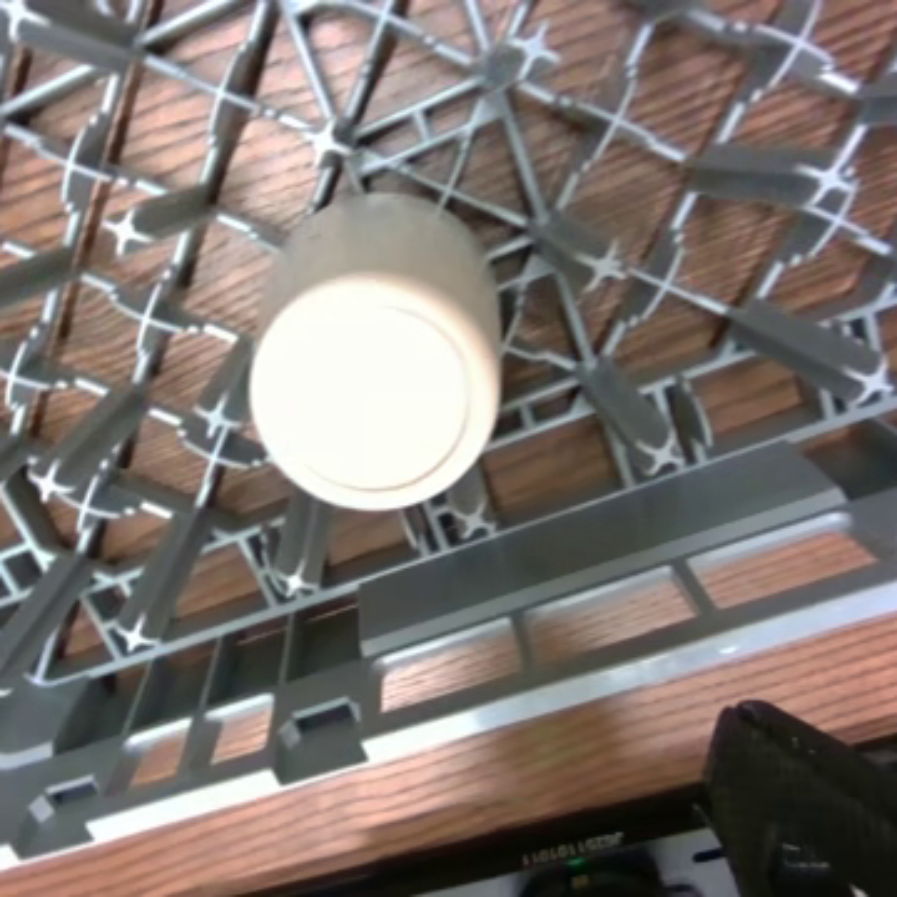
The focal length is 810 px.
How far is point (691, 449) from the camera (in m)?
0.29
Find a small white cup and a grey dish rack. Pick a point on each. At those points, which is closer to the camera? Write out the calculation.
Small white cup: at (372, 384), depth ≈ 17.8 cm
Grey dish rack: at (880, 474), depth ≈ 25.4 cm
Comparison: 17.8 < 25.4
Closer: small white cup
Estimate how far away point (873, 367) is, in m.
0.20
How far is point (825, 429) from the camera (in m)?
0.28
